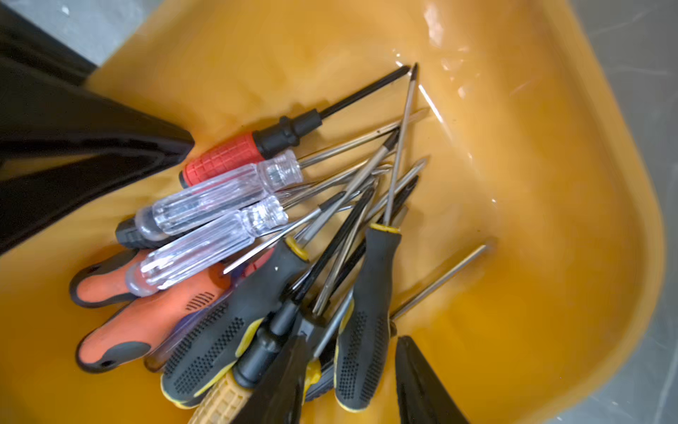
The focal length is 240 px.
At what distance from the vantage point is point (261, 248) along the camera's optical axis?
0.434 ft

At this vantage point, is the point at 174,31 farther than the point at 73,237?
No

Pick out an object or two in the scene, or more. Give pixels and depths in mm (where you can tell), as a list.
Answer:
- box (550, 183)
- black-and-yellow handle (367, 301): 124 mm

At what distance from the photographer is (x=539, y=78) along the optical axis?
0.253ft

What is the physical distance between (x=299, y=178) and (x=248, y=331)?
0.245ft

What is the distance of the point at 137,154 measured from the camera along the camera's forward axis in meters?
0.090

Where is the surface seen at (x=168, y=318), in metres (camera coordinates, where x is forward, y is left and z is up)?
(0.123, 0.090, -0.051)

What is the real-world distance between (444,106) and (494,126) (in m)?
0.025

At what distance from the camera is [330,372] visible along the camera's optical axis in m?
0.136

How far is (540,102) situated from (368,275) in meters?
0.096

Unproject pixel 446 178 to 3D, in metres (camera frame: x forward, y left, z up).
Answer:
(0.127, -0.056, 0.017)

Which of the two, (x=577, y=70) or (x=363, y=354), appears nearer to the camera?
(x=577, y=70)

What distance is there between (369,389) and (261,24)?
6.53 inches

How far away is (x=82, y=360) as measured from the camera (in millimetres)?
116

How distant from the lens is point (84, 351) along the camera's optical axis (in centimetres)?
11.7

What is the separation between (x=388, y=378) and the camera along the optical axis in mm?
136

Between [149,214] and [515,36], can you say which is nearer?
[515,36]

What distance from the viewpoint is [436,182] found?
0.421 feet
